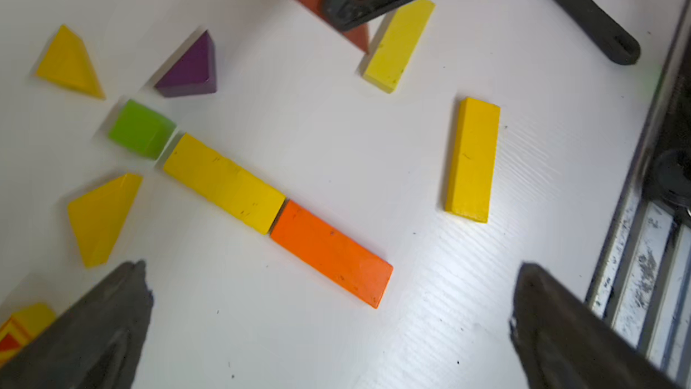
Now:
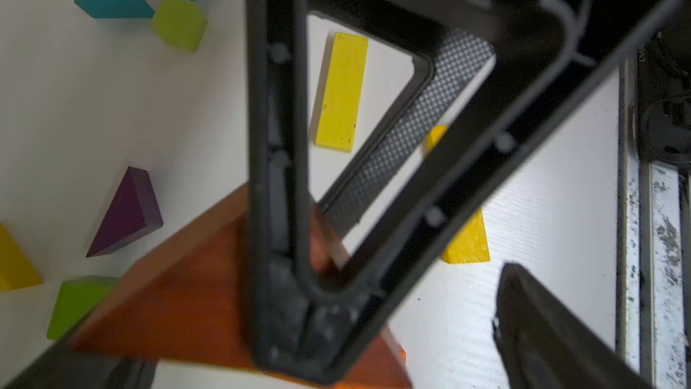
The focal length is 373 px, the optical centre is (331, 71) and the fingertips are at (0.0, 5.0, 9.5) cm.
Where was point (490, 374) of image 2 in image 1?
[458, 316]
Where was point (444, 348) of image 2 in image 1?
[423, 280]
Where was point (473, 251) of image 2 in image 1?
[474, 210]
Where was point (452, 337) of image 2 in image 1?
[433, 274]
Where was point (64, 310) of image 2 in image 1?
[123, 127]
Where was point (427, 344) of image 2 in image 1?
[410, 270]
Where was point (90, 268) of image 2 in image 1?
[150, 102]
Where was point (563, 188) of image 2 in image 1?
[567, 191]
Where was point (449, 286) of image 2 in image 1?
[443, 232]
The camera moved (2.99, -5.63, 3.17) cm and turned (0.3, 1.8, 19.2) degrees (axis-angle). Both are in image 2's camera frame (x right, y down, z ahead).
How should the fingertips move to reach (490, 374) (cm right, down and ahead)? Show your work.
In image 1: (458, 316)
Lens distortion: small
With the camera's turn undone = (458, 316) rotated by (-0.3, -1.8, -19.2) degrees = (518, 263)
Parallax in y = 263 - 374 = -111 px
Pixels from centre = 263 - 71 = 192 px
Depth = (focal length · move down - pixels from centre · move ahead) / parallax = (373 · (-5.63) - 192 · 3.17) / (-111) = (-2099.99 - 608.64) / (-111) = -2708.63 / (-111) = 24.4 cm
Right of the camera ≈ 10.4 cm
Down from the camera ≈ 18.5 cm
Offset = (right, down, depth) - fingertips = (10.4, 18.5, 24.4) - (0.0, 5.0, 9.5) = (10.4, 13.5, 14.9) cm
Is that point where the fingertips would close? no
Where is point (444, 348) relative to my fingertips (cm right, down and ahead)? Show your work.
In image 1: (423, 280)
Lens distortion: small
With the camera's turn undone = (423, 280) rotated by (-0.3, -1.8, -19.2) degrees = (474, 241)
Parallax in y = 241 - 348 = -107 px
Pixels from centre = 241 - 71 = 170 px
Depth = (focal length · move down - pixels from centre · move ahead) / parallax = (373 · (-5.63) - 170 · 3.17) / (-107) = (-2099.99 - 538.9) / (-107) = -2638.89 / (-107) = 24.7 cm
Right of the camera ≈ 7.5 cm
Down from the camera ≈ 17.2 cm
Offset = (right, down, depth) - fingertips = (7.5, 17.2, 24.7) - (0.0, 5.0, 9.5) = (7.5, 12.2, 15.2) cm
Is that point where the fingertips would close? no
